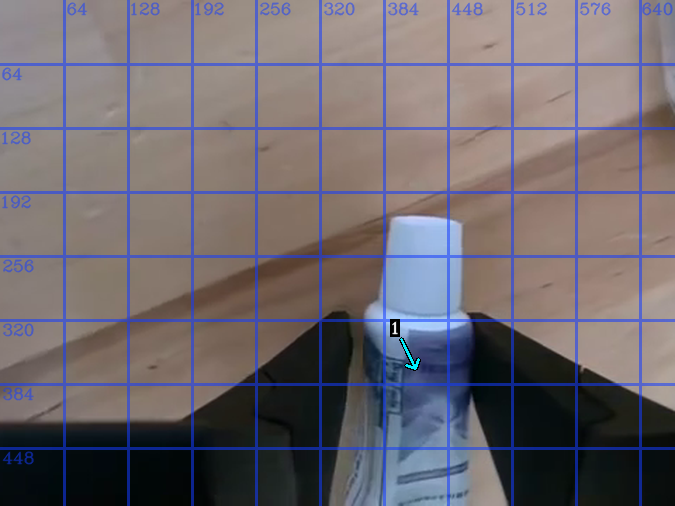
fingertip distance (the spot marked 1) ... 1.9 centimetres
